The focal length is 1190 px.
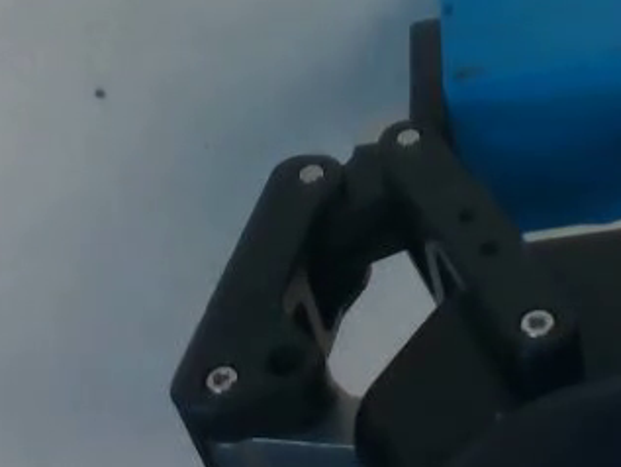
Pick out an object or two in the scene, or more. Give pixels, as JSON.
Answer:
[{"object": "blue cube", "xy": [573, 89]}]

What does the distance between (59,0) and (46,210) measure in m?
0.066

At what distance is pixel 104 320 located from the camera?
1.160 ft

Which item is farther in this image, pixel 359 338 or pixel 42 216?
pixel 359 338

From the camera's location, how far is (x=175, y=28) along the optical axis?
28.5 centimetres

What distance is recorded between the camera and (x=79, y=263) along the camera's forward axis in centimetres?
33.9

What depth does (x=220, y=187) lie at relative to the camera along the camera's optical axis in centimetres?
31.6

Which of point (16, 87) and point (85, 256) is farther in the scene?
point (85, 256)

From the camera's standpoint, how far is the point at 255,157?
30.9 cm

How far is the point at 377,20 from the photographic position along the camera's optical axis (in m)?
0.278

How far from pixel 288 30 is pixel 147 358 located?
124 mm

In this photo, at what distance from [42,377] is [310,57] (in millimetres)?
145

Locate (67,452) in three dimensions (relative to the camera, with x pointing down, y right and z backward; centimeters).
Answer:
(7.0, -7.7, -39.5)

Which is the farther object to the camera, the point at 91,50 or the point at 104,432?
the point at 104,432

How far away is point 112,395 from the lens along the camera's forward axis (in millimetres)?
375

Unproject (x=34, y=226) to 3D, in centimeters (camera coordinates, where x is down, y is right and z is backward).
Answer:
(-0.2, -7.4, -33.1)

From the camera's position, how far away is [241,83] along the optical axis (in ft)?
0.963

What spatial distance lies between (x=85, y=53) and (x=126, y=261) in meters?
0.068
